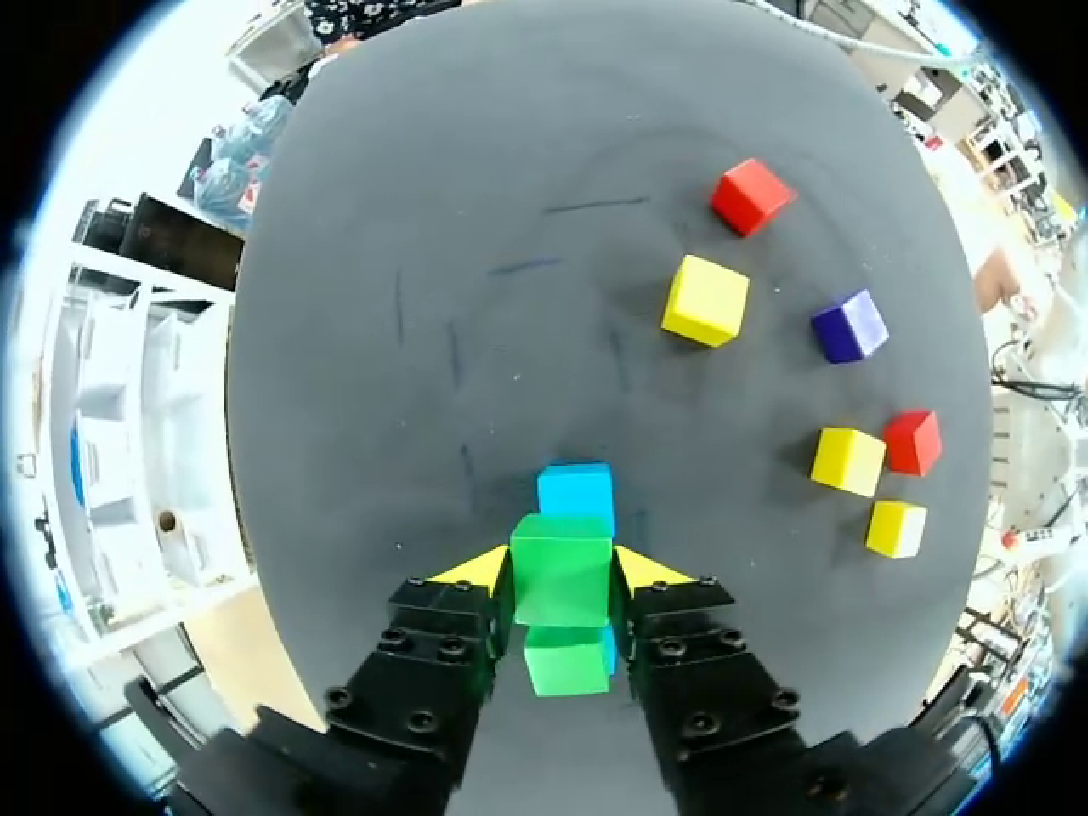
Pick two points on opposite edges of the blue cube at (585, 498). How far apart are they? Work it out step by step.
Physical span: about 3.1 cm
Opposite edges: (538, 498), (612, 498)
Span in pixels = 612 - 538 = 74 px
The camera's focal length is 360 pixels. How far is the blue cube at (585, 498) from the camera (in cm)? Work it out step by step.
Distance from the camera = focal length * physical span / span in pixels = 360 * 3.1 / 74 = 15.1 cm
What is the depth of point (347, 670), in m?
0.188
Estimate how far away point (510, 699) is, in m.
0.177
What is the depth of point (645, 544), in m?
0.172
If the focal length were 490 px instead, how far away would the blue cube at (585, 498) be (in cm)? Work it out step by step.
Distance from the camera = focal length * physical span / span in pixels = 490 * 3.1 / 74 = 20.5 cm
